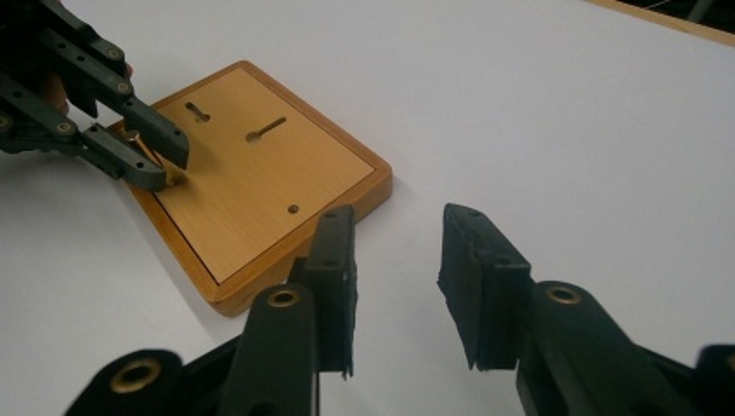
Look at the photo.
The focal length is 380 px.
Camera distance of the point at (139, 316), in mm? Estimated at 193 millimetres.
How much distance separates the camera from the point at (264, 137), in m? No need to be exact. About 0.23 metres.
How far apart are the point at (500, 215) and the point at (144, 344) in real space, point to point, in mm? Straight line: 198 millimetres.
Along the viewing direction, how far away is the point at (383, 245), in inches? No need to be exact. It's about 8 inches away.
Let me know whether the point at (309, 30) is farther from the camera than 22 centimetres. yes
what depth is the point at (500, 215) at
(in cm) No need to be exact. Somewhere near 21 centimetres.
